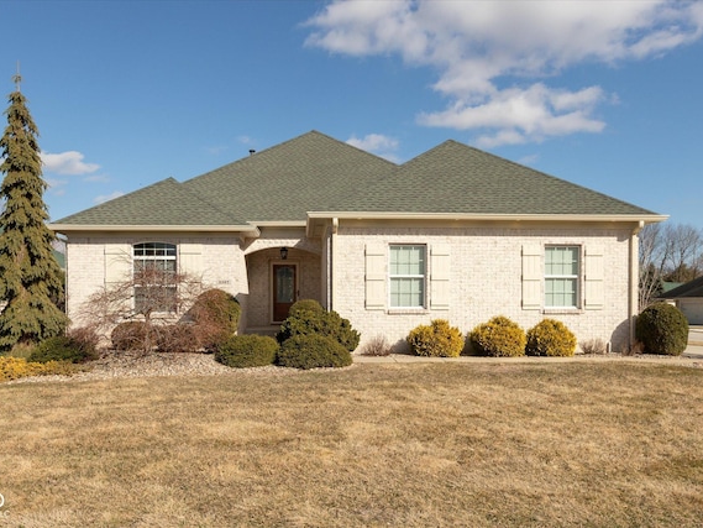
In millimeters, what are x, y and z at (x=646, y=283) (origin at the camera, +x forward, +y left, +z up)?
(40240, -23613, -1579)

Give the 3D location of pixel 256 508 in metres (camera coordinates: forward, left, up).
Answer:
(4.03, 0.77, -1.97)

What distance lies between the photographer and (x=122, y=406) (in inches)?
293

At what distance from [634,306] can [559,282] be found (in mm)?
2066

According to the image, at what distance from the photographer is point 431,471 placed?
15.8ft

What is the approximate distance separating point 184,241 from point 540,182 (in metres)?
10.1

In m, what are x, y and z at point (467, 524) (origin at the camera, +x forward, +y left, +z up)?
(3.76, -0.87, -1.96)

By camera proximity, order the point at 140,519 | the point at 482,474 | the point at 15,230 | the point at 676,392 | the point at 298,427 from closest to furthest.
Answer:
1. the point at 140,519
2. the point at 482,474
3. the point at 298,427
4. the point at 676,392
5. the point at 15,230

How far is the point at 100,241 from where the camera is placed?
1367 cm

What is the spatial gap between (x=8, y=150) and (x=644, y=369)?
50.7 feet

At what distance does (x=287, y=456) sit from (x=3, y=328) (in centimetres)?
992

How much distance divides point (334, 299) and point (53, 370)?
6.31m

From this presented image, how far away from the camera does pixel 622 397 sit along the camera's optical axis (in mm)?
8003

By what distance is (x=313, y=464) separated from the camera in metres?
5.02

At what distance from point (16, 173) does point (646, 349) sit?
1635 cm

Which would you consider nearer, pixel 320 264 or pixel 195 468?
pixel 195 468

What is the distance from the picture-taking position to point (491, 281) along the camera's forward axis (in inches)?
510

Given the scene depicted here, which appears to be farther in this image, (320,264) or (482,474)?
(320,264)

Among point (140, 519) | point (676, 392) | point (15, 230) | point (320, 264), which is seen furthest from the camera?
point (320, 264)

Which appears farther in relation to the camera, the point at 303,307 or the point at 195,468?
the point at 303,307

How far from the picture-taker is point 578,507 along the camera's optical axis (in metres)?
4.07

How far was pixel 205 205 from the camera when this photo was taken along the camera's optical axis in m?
14.3

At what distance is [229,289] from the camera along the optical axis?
1395cm
